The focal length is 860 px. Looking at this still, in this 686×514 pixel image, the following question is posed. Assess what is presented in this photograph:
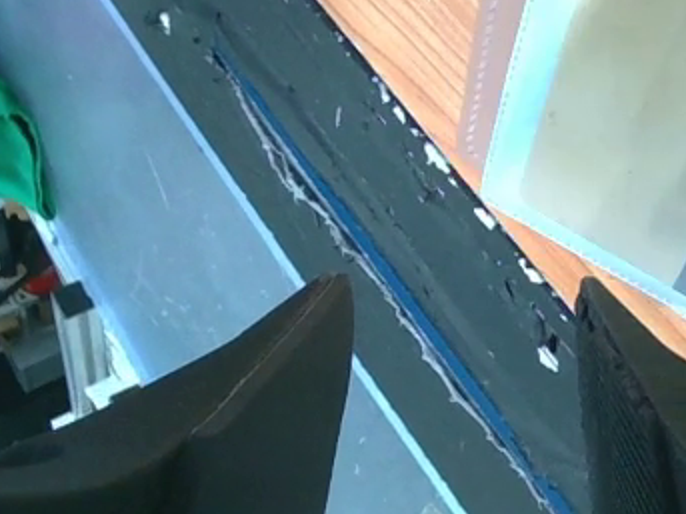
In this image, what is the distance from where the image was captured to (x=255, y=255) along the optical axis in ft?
1.292

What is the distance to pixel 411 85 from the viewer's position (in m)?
0.239

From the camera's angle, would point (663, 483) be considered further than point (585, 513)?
No

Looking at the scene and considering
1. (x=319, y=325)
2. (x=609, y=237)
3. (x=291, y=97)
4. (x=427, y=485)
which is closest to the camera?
(x=319, y=325)

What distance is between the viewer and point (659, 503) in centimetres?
6.5

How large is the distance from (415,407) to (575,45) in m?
0.193

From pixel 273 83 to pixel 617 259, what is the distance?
18.3 cm

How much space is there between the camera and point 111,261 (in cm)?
65.8

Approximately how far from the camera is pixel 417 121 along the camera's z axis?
0.244 metres

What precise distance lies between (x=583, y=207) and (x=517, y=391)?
0.105 meters

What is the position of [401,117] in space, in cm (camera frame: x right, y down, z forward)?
(1.8, -4.1, 25.3)

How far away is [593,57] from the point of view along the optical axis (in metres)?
0.140

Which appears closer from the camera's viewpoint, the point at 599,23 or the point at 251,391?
the point at 251,391

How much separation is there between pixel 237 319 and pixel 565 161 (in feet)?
1.034

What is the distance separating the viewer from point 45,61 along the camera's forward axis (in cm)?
59.4

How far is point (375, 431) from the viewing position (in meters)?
0.357

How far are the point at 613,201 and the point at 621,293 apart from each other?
46mm

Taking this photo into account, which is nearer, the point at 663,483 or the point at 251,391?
the point at 663,483

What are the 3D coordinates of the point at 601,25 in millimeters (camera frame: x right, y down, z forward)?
(43, -38, 136)

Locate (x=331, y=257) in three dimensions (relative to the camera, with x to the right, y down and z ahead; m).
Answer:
(-0.003, 0.000, 0.321)

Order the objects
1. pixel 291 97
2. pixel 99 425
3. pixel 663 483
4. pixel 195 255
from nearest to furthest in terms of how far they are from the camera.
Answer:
1. pixel 663 483
2. pixel 99 425
3. pixel 291 97
4. pixel 195 255

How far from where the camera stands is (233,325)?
0.464 metres
